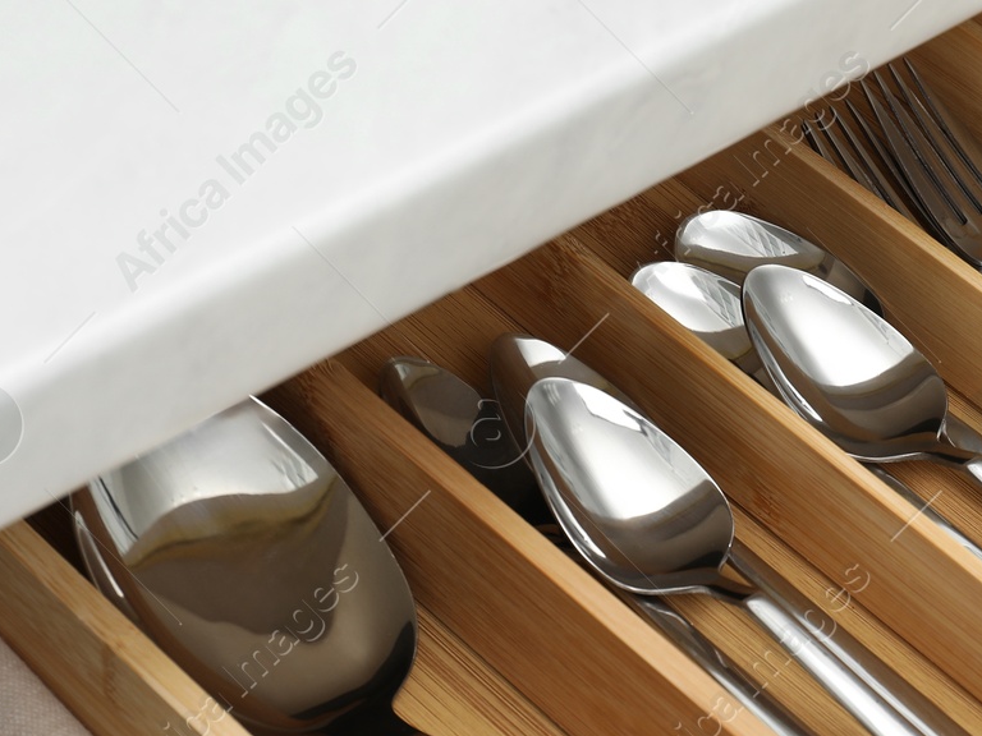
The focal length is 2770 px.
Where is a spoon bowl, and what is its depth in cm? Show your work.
Pixel: (257, 579)
Opposite edges: (143, 456), (409, 735)
Apparent span = sqrt((409 - 143)^2 + (735 - 456)^2) = 385 px
Physical span: about 8.1 cm
Distance = focal length * physical span / apparent span = 2770 * 8.1 / 385 = 58.3 cm
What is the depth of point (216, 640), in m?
0.581
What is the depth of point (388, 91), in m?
0.494
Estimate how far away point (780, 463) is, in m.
0.611
